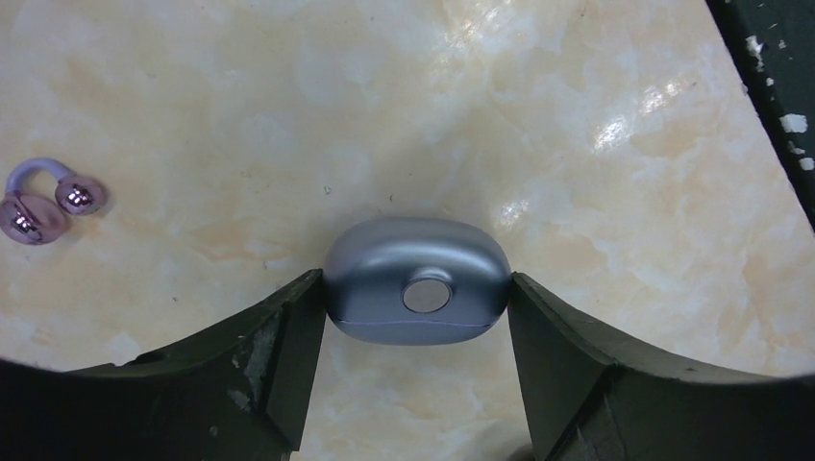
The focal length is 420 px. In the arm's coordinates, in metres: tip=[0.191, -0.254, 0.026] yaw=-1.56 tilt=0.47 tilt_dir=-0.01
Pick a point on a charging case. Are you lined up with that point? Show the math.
Charging case: pixel (417, 276)
Going straight down, the gripper lands at: (414, 284)
Error right in the image ≈ 0.000 m
Error up in the image ≈ 0.015 m
Image right, in the arm's axes = (cos(yaw), sin(yaw)) = (cos(-1.56), sin(-1.56)) = (0.011, -1.000)
Image up, in the arm's axes = (-sin(yaw), cos(yaw)) = (1.000, 0.011)
Move = error right × image right + error up × image up = 0.000 × (0.011, -1.000) + 0.015 × (1.000, 0.011) = (0.015, 0.000) m
Target = tip + move = (0.191, -0.254) + (0.015, 0.000) = (0.206, -0.254) m
Length of the move = √(0.015² + 0.000²) = 0.015 m
Lined up (within 0.02 m)? 0.015 < 0.02, so yes
